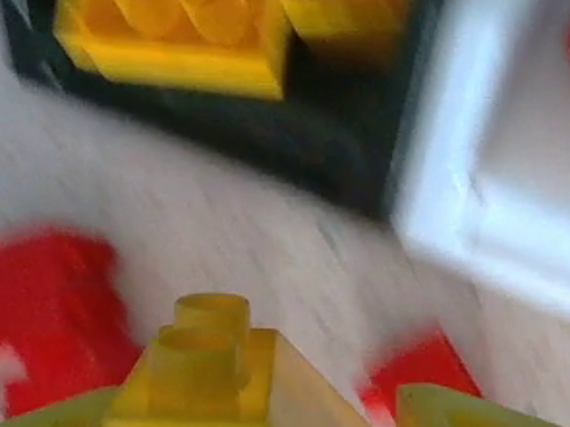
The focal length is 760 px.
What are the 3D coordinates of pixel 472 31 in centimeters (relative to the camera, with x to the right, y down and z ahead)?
(3.5, -3.4, 13.9)

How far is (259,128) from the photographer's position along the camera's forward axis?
7.41 inches

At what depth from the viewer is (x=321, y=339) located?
216 millimetres

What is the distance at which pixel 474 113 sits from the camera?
0.500 ft

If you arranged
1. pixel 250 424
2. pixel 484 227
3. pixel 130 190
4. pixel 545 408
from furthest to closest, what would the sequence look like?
pixel 130 190 > pixel 545 408 > pixel 484 227 > pixel 250 424

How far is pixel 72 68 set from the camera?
0.674 ft

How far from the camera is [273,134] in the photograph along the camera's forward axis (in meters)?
0.187

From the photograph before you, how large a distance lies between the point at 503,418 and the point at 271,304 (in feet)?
0.463

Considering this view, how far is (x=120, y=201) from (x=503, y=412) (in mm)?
172

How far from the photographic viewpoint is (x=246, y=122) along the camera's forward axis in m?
0.189

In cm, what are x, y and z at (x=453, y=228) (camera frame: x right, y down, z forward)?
(3.8, 0.3, 17.3)

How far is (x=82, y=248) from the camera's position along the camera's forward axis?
0.212 m

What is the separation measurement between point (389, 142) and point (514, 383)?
0.262 feet

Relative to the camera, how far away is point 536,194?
0.538ft

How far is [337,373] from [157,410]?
0.140 metres

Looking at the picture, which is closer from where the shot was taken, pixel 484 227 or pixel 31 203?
pixel 484 227

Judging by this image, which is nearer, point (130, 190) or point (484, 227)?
point (484, 227)

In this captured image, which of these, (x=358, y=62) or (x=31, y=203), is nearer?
(x=358, y=62)

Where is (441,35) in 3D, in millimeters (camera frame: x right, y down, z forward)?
(30, -34, 143)

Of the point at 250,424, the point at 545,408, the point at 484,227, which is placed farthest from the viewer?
the point at 545,408

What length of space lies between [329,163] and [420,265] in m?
0.048

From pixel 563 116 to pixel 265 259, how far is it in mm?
92

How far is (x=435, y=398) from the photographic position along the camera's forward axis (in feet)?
0.286
